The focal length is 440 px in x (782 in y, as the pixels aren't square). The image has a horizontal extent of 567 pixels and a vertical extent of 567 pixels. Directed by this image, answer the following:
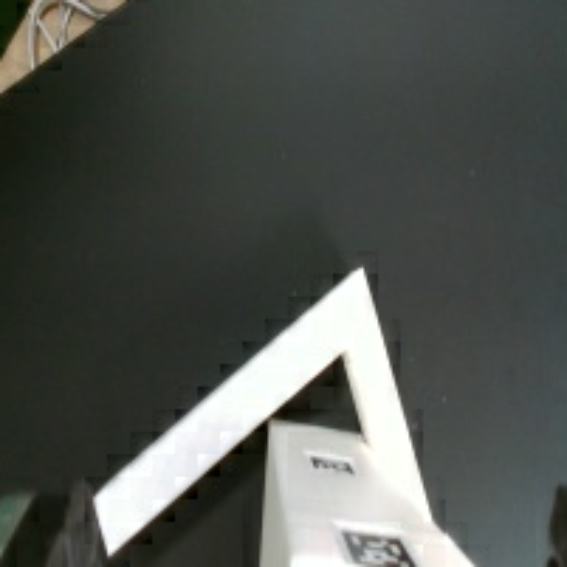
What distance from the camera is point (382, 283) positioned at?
29.4 cm

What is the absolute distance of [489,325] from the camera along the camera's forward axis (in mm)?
298

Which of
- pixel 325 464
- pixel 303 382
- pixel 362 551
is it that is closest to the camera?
pixel 362 551

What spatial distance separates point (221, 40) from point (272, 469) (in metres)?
0.161

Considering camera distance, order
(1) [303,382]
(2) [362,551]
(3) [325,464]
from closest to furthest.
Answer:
(2) [362,551] < (3) [325,464] < (1) [303,382]

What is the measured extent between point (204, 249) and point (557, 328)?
23.9cm

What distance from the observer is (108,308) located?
0.283m

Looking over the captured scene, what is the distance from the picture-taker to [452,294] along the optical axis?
0.297 m

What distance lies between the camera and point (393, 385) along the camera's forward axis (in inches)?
10.59

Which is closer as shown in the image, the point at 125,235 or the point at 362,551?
the point at 362,551

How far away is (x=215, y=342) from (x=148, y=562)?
0.088 metres

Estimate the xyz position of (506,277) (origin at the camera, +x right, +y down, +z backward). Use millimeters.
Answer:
(151, -2, -300)

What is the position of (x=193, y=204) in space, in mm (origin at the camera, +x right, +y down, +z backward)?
(-58, -29, -288)

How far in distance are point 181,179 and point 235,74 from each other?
0.052 m

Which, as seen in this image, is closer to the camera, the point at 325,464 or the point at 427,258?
the point at 325,464

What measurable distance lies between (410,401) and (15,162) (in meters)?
0.266

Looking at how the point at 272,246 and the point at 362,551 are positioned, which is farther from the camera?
the point at 272,246

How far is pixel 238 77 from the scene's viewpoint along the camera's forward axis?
29.2cm

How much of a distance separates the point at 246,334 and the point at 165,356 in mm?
52

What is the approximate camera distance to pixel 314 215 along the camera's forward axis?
29.3 cm

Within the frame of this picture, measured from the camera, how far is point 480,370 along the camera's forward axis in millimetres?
297

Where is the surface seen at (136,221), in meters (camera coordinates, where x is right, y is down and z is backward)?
(-0.093, -0.022, -0.286)

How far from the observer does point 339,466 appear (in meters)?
0.214
